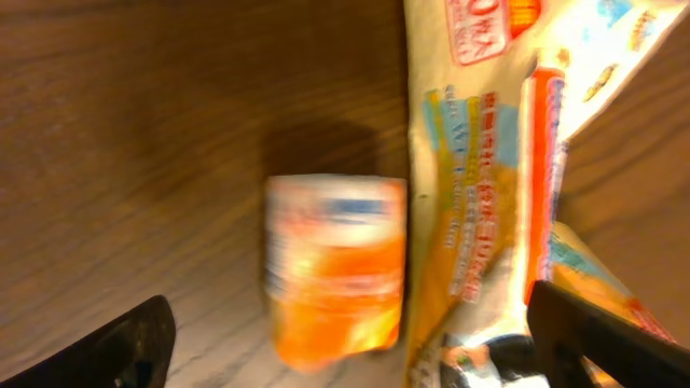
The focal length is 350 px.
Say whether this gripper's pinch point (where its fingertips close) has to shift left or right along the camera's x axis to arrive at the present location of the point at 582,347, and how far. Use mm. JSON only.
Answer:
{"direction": "right", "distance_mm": 52}

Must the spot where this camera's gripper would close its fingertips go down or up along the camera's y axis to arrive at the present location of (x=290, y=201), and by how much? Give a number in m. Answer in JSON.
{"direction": "up", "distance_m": 0.032}

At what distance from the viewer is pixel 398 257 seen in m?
0.145

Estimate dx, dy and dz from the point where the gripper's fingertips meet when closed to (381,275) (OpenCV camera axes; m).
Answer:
(0.016, -0.002, 0.044)

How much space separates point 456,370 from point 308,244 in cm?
7.3

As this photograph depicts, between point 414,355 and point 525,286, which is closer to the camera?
point 525,286

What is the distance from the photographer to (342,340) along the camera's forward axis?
139 millimetres

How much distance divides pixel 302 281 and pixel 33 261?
10.1cm

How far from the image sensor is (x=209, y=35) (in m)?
0.141

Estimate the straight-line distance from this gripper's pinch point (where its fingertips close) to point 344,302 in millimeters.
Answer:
41

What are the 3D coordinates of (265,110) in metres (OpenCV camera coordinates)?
(-0.033, -0.035, 0.151)

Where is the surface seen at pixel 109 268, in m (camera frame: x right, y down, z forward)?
(-0.093, 0.031, 0.138)

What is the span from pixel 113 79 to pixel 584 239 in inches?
10.51

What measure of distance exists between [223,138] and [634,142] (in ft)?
0.832

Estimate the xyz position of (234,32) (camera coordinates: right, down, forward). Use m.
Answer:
(-0.044, -0.066, 0.143)

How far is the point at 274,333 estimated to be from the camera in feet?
0.479

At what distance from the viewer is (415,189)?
17.1 centimetres

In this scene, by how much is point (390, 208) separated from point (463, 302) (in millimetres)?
45

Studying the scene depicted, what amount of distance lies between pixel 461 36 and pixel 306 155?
3.20 inches

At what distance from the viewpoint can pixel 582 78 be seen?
0.457 feet

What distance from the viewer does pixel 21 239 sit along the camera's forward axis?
0.421ft

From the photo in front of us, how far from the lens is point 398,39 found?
0.167 m

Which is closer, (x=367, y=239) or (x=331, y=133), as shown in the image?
(x=367, y=239)

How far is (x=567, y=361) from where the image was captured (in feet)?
0.270
